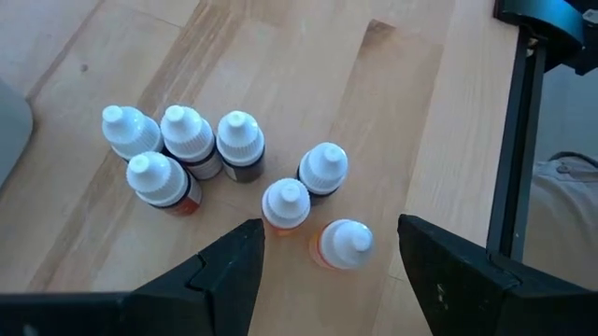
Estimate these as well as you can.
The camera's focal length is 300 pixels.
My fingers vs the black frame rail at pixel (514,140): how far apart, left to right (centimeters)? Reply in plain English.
It comes to 10.8 centimetres right.
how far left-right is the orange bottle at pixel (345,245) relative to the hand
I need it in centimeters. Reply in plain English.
Should be 0.4 centimetres right.
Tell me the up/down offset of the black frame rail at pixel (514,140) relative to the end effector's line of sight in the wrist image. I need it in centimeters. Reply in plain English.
1.5 centimetres up in the wrist view.
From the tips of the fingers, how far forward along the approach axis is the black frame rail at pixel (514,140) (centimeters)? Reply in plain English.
6.7 centimetres.
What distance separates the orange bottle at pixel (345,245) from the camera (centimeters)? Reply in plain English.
It's roughly 9.8 centimetres from the lens.
